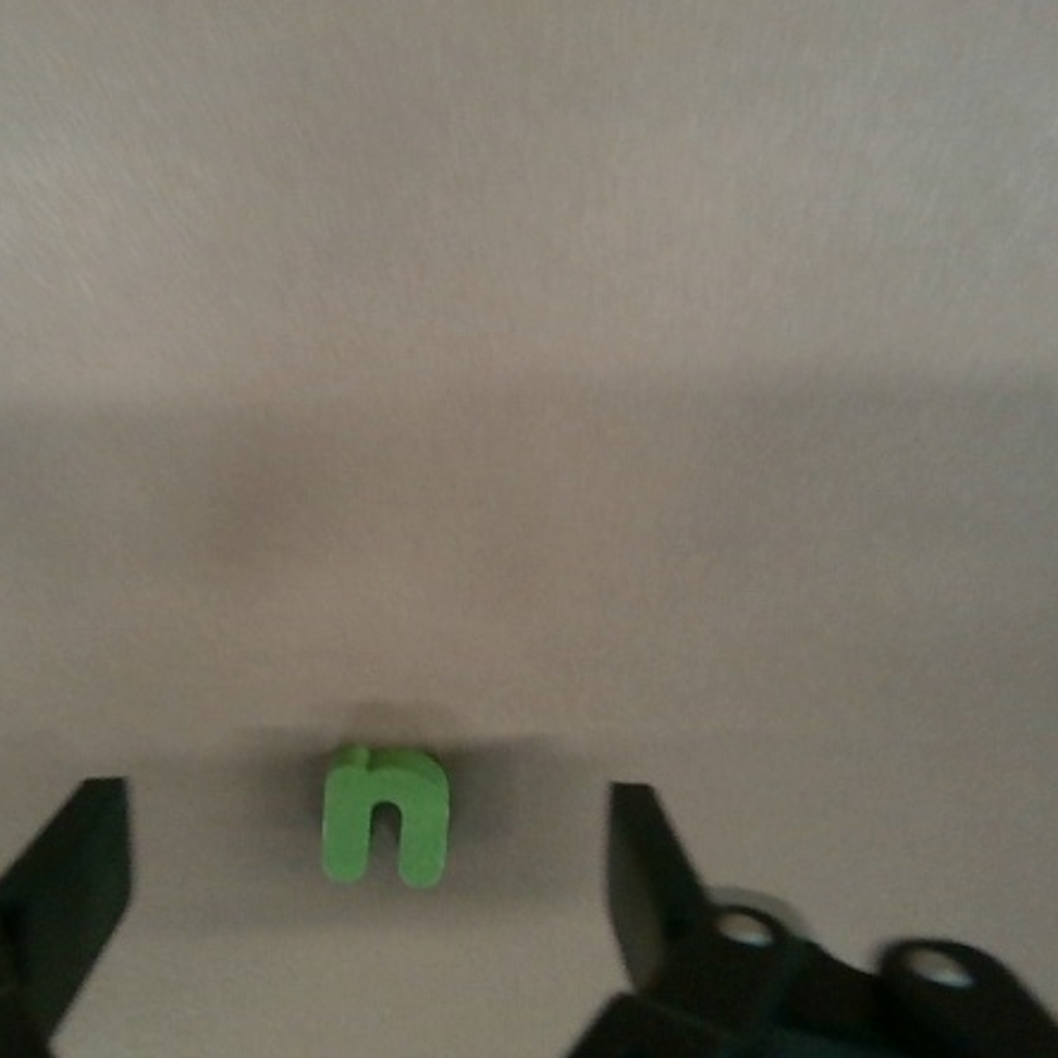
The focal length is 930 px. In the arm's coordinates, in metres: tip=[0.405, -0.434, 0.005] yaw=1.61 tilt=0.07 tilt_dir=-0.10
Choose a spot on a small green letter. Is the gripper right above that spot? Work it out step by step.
Small green letter: at (347, 815)
Spot straight below the gripper: (368, 837)
Gap right in the picture ≈ -0.004 m
Gap up in the picture ≈ 0.005 m
Picture right, in the arm's axes = (cos(yaw), sin(yaw)) = (cos(1.61), sin(1.61)) = (-0.039, 0.999)
Picture up, in the arm's axes = (-sin(yaw), cos(yaw)) = (-0.999, -0.039)
Move = gap right × picture right + gap up × picture up = -0.004 × (-0.039, 0.999) + 0.005 × (-0.999, -0.039) = (-0.005, -0.004) m
New position = tip + move = (0.405, -0.434) + (-0.005, -0.004) = (0.400, -0.438) m
Distance to move = √((-0.005)² + (-0.004)²) = 0.006 m
Lined up (within 0.02 m)? 0.006 < 0.02, so yes
